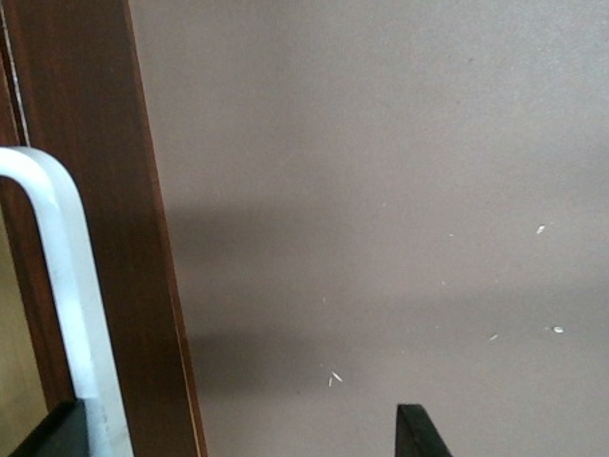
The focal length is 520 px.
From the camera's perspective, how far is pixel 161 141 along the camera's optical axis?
0.928ft

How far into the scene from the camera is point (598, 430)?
0.29 metres

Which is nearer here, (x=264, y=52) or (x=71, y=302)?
(x=71, y=302)

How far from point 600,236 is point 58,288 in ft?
0.83

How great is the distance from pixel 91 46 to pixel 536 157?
217 mm

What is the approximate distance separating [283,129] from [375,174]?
0.05 meters

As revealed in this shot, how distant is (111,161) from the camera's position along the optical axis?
23.4 cm

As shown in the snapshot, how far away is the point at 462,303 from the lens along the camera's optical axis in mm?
282

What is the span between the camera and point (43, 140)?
0.594ft

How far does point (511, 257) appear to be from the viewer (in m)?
0.27

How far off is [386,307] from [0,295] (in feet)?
0.64

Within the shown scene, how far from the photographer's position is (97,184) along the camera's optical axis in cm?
21.7

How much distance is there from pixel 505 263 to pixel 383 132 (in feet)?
0.31

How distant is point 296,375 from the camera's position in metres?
0.30

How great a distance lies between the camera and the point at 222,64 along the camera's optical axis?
0.27 meters

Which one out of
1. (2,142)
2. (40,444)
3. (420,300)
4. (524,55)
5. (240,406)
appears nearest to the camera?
(40,444)

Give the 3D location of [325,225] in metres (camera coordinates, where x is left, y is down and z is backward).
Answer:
(-0.011, -0.001, -0.282)

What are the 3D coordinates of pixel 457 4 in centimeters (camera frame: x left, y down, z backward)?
(-7.3, -10.8, -25.5)

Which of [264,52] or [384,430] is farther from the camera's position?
[384,430]

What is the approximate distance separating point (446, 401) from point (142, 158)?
0.699 feet

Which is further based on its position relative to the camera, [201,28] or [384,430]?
[384,430]

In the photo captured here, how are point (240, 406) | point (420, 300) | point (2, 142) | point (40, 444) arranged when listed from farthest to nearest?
point (240, 406)
point (420, 300)
point (2, 142)
point (40, 444)

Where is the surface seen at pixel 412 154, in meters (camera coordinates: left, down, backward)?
(-0.055, -0.038, -0.270)
